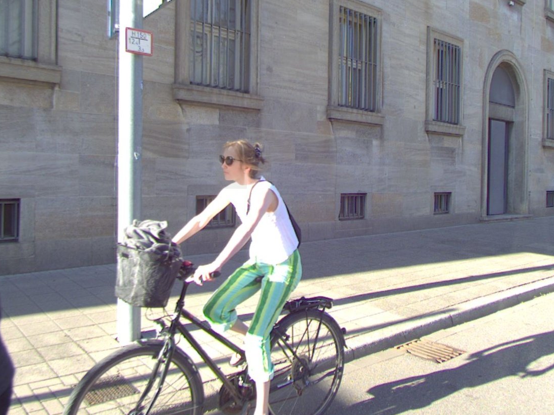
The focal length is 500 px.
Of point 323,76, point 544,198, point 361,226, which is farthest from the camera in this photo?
point 544,198

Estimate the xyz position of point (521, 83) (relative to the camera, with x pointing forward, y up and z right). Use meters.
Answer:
(15.20, 3.62, 7.45)

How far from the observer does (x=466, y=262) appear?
8.05 metres

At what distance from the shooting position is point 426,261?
26.2ft

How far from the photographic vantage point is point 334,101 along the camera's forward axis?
384 inches

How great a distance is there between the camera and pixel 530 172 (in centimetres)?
1543

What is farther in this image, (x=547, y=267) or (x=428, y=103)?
(x=428, y=103)

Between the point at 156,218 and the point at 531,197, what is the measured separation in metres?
15.4

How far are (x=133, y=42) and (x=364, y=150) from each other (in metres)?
7.05

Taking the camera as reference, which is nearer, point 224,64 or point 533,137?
point 224,64

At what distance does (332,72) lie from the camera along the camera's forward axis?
967 centimetres

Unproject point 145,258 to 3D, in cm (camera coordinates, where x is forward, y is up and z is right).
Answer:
(734, -70, -190)

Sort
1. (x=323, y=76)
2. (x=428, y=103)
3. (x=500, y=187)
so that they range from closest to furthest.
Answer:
(x=323, y=76)
(x=428, y=103)
(x=500, y=187)

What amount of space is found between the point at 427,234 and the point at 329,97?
11.6 feet

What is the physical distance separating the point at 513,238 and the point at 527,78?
6.60m

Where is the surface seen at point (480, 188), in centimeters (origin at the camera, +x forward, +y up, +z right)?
(1365, 50, 550)

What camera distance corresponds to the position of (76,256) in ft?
22.2

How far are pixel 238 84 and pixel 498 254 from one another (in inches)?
211

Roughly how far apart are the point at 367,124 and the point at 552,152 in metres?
9.40

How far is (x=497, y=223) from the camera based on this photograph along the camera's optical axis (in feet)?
43.4

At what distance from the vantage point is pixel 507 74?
14816 millimetres

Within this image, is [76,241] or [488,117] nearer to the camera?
[76,241]

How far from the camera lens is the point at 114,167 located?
276 inches
